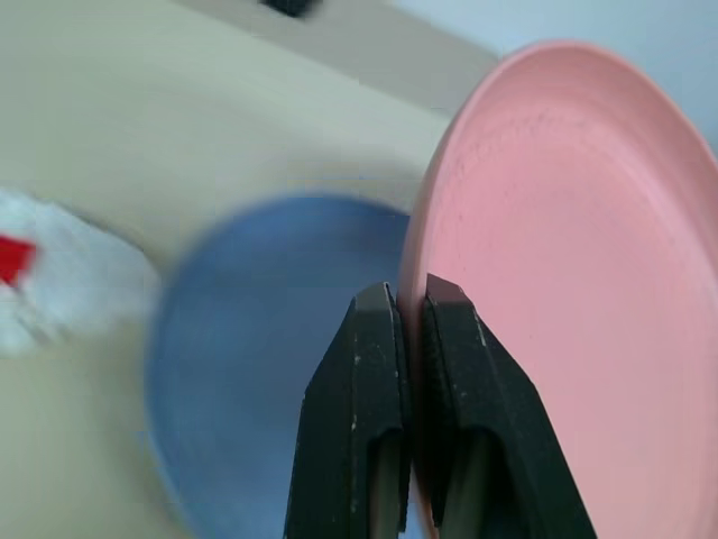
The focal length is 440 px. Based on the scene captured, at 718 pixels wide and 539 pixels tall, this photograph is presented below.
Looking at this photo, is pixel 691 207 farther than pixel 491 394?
Yes

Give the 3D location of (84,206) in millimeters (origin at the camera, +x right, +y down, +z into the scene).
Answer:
(-136, -33, 222)

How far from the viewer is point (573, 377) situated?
0.144 meters

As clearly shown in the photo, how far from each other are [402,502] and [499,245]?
9.5cm

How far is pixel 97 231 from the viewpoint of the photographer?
0.606 feet

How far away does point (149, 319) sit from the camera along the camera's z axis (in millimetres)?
184

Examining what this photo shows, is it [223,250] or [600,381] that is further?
[223,250]

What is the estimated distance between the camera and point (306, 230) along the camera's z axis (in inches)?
9.71

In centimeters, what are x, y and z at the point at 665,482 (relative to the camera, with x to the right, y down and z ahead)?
(11.6, 7.9, 16.4)

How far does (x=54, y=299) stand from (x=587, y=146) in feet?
0.719

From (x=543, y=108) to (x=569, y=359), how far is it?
0.088 m

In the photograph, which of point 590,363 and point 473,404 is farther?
point 590,363

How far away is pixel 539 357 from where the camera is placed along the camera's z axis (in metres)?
0.136

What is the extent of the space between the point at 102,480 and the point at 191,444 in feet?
0.105

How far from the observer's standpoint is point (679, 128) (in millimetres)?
188

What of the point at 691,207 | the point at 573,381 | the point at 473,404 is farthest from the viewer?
the point at 691,207

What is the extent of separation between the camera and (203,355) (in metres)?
0.187

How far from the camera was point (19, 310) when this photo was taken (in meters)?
0.167

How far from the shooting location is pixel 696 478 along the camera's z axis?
0.577 feet

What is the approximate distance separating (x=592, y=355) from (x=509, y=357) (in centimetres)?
10.3

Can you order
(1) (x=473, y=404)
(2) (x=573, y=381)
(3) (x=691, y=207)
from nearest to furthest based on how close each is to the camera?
1. (1) (x=473, y=404)
2. (2) (x=573, y=381)
3. (3) (x=691, y=207)

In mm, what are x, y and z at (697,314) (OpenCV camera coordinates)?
(160, 21, 204)
